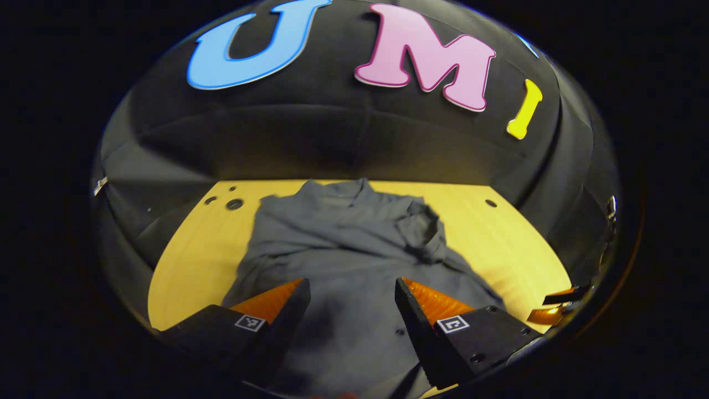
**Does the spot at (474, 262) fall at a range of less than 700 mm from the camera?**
Yes

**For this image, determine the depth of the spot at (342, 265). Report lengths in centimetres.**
The spot at (342, 265) sits about 28.6 cm away.

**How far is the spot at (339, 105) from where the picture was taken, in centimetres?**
32.8 cm from the camera.

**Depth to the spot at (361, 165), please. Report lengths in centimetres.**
The camera is 49.5 cm from the spot at (361, 165).

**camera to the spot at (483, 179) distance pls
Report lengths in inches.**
That's 23.1 in.

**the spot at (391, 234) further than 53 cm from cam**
No

